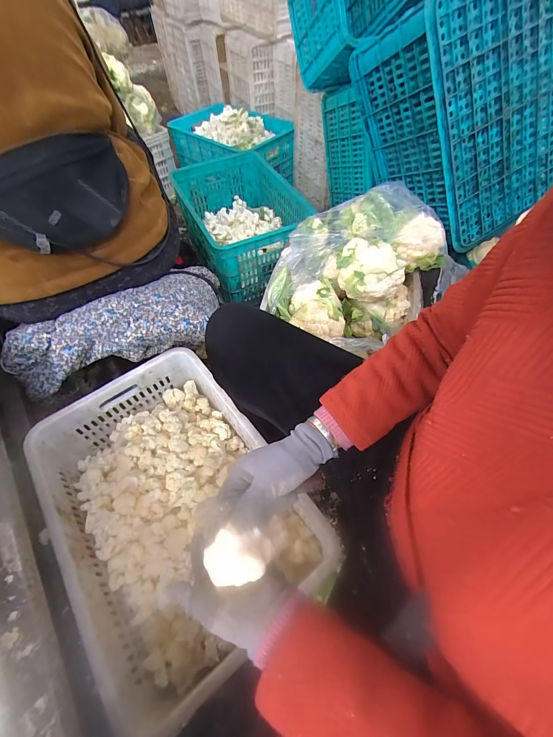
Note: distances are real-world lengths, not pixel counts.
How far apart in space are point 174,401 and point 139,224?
384mm

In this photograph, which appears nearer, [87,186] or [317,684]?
[317,684]

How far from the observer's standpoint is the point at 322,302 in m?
0.679

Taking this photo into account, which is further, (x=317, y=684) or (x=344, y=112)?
(x=344, y=112)

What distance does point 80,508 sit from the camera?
60.0cm

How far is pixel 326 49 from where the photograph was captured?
2.709 feet

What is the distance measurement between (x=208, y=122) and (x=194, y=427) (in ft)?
5.444

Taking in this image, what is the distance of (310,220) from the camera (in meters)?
0.856

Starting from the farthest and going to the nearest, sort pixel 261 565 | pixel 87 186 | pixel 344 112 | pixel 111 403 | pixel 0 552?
1. pixel 344 112
2. pixel 111 403
3. pixel 87 186
4. pixel 0 552
5. pixel 261 565

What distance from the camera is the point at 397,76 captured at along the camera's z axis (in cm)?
68.6

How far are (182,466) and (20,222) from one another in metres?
0.499

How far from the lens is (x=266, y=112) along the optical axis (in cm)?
166.9

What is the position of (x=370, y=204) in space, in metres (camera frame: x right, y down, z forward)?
(0.232, -0.407, 0.784)

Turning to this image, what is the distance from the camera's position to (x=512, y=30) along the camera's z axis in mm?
618

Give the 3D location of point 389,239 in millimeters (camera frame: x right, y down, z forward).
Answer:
(271, -310, 759)

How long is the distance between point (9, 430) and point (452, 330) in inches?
30.66

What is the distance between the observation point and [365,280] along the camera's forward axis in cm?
74.2

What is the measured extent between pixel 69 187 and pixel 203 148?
1.255m

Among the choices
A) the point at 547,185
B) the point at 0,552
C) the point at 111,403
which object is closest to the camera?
the point at 0,552

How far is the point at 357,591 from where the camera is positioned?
0.332 meters

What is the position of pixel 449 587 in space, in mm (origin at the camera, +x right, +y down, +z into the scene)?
(88, 111, 160)

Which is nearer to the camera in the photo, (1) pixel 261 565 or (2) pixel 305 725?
(2) pixel 305 725

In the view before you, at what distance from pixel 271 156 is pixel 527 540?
1649mm
